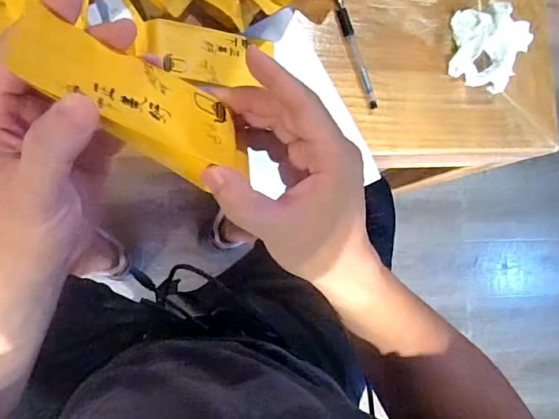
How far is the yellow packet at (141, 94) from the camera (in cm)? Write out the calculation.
Edges: (11, 25), (248, 168)
True size ≈ 15.0 cm
Apparent size = sqrt((248 - 11)^2 + (168 - 25)^2) = 277 px
Focal length ≈ 450 px
Distance = focal length * true size / apparent size = 450 * 15.0 / 277 = 24.4 cm
